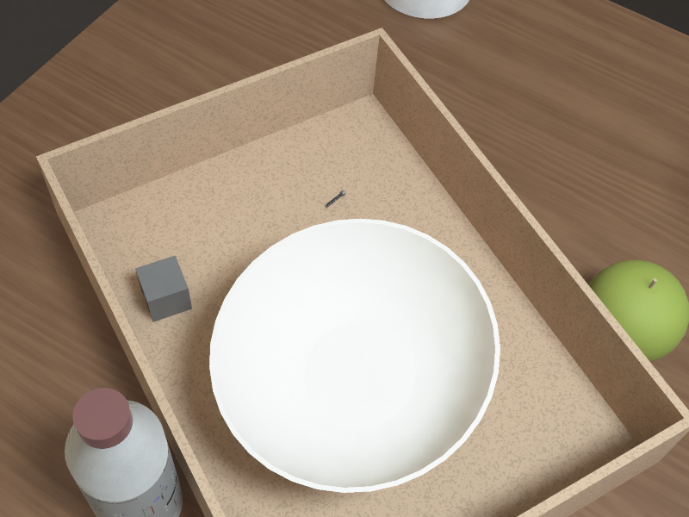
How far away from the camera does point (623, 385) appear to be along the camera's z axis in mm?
648

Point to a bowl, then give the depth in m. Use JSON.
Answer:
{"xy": [354, 355], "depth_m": 0.642}

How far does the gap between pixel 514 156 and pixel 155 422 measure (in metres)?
0.414

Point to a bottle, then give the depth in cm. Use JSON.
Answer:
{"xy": [121, 457], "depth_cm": 50.9}

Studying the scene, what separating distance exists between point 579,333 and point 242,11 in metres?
0.448

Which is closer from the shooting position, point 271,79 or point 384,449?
point 384,449

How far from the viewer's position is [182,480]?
0.634 meters

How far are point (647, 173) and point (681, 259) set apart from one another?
3.50 inches

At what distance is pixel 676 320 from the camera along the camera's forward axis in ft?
2.137

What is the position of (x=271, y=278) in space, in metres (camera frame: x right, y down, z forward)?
(-0.050, 0.014, 0.636)

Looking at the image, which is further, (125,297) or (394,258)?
(125,297)

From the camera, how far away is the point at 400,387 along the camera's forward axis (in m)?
0.628

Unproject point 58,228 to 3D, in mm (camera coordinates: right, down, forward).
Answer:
(-230, -24, 739)

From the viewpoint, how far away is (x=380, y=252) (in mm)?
642

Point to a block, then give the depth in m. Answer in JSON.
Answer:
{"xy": [164, 288], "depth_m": 0.675}

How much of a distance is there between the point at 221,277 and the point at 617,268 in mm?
299

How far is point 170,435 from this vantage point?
0.602 m

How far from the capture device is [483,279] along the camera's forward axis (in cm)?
73.0

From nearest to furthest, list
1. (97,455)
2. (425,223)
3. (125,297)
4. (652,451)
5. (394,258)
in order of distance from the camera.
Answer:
(97,455)
(652,451)
(394,258)
(125,297)
(425,223)

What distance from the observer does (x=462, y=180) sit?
742 mm
